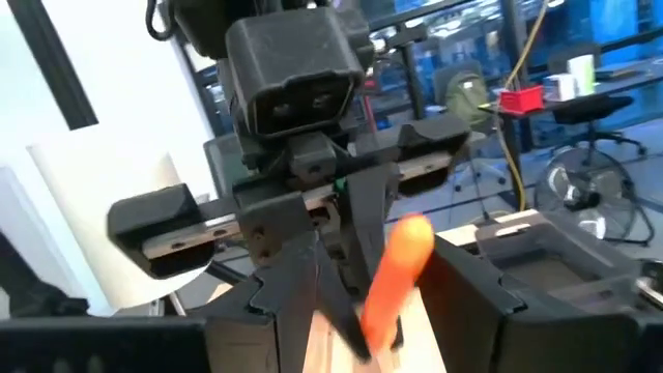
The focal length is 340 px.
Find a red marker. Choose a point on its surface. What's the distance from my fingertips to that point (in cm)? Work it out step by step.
Where the fingertips would meet: at (370, 242), depth ≈ 10.9 cm
Red marker: at (410, 244), depth ≈ 8.9 cm
Ahead = object depth - fingertip depth = 8.9 - 10.9 = -2.0 cm
Right of the fingertips ≈ 0.9 cm
Down from the fingertips ≈ -0.3 cm
Straight-line distance = sqrt(ahead^2 + right^2 + down^2) = sqrt((-2.0)^2 + 0.9^2 + (-0.3)^2) = 2.2 cm
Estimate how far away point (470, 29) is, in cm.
342.3
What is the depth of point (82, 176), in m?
0.42
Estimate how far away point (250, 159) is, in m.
0.17
